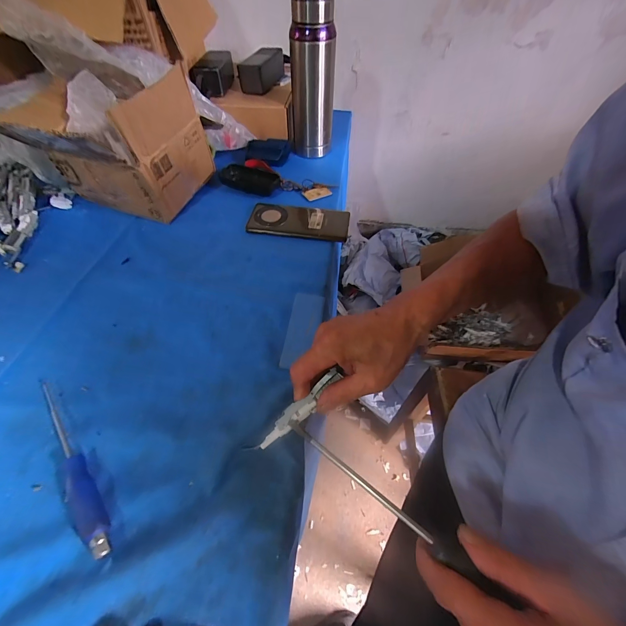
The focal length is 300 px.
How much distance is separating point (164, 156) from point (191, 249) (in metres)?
0.15

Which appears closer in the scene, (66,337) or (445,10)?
(66,337)

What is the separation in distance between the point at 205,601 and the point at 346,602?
2.175 feet

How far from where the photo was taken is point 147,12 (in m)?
0.46

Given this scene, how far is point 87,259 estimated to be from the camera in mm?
446

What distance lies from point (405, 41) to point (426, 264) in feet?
1.79

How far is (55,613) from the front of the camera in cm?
21.8

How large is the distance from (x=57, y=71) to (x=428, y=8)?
69.2 centimetres

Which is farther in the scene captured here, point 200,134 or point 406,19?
point 406,19

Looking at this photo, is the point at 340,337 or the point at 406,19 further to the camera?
the point at 406,19

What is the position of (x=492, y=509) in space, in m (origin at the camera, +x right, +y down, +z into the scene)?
(0.173, 0.189, 0.285)

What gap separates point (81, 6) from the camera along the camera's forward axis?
41.7 centimetres

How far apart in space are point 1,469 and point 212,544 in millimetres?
218

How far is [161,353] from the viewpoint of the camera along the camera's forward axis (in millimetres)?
351

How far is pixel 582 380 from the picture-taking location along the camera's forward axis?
0.779ft

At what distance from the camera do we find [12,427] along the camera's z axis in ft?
0.99

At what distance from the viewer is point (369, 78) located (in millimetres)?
714

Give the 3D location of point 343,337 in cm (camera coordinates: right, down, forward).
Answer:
(2.8, 2.3, 27.2)

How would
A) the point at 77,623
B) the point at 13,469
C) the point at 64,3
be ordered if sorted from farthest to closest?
the point at 64,3
the point at 13,469
the point at 77,623

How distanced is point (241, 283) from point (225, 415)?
0.631ft

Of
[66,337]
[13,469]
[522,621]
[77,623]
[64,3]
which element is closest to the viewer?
[522,621]

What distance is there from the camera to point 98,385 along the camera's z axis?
1.077ft

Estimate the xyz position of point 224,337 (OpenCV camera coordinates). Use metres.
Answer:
(-0.110, 0.030, 0.372)
